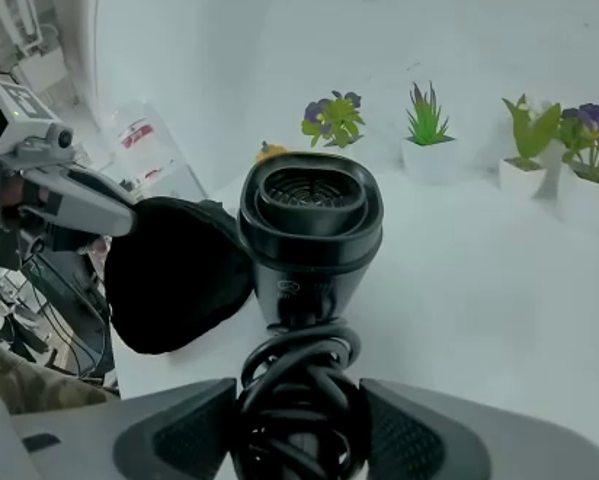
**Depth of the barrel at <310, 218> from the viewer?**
9.4 centimeters

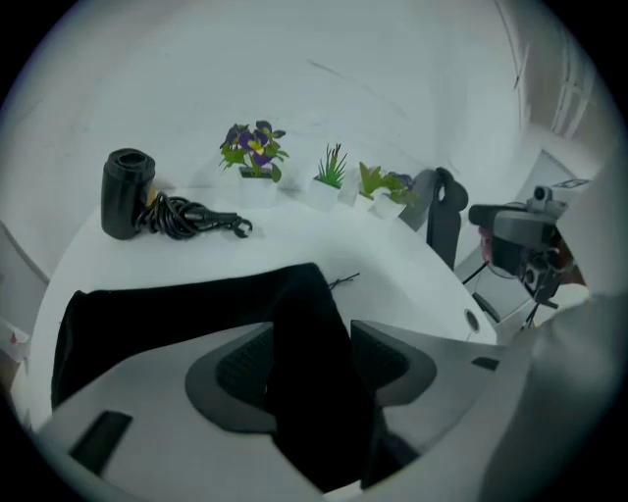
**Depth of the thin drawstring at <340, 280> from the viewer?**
22.0 centimeters

